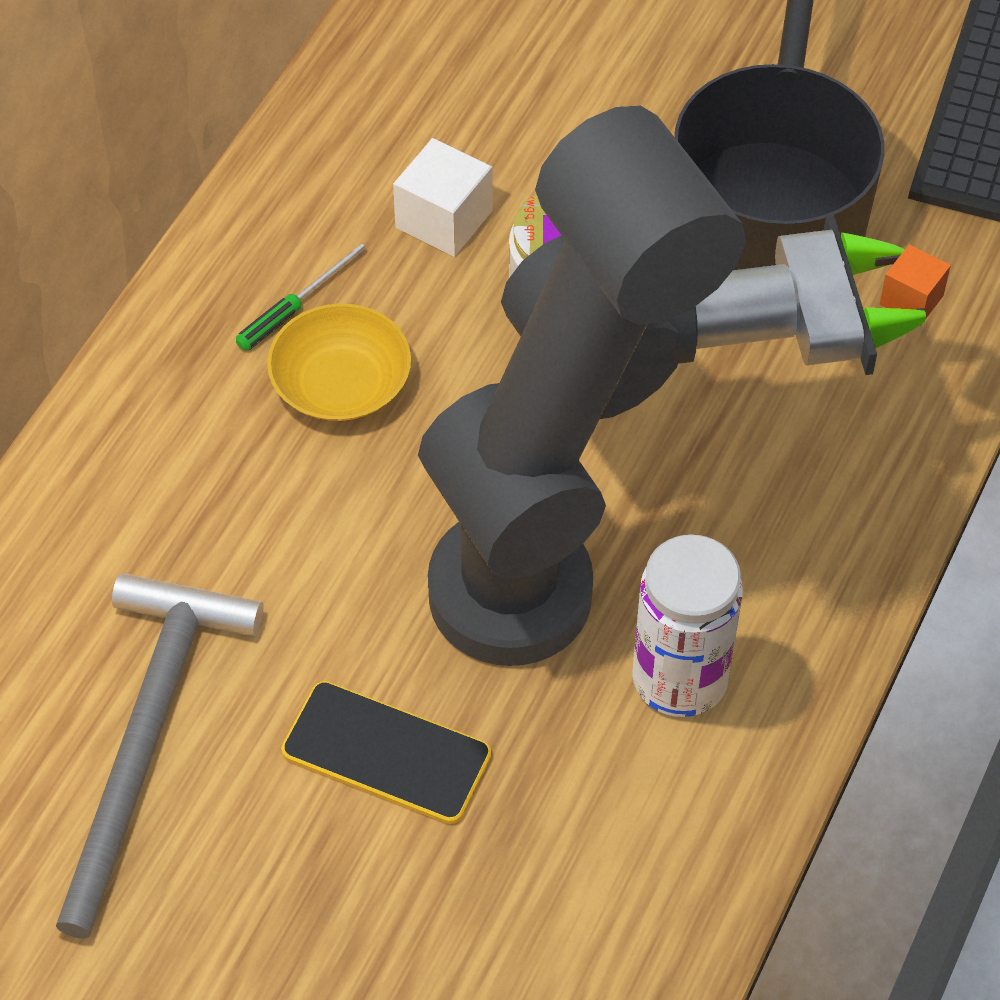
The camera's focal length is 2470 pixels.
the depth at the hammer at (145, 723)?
1.8 m
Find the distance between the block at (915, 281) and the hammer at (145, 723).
0.6 m
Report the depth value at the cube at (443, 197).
2.0 m
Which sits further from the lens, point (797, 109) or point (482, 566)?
Point (797, 109)
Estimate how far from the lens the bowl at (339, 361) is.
2.0 m
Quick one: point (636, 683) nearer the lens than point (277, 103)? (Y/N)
Y
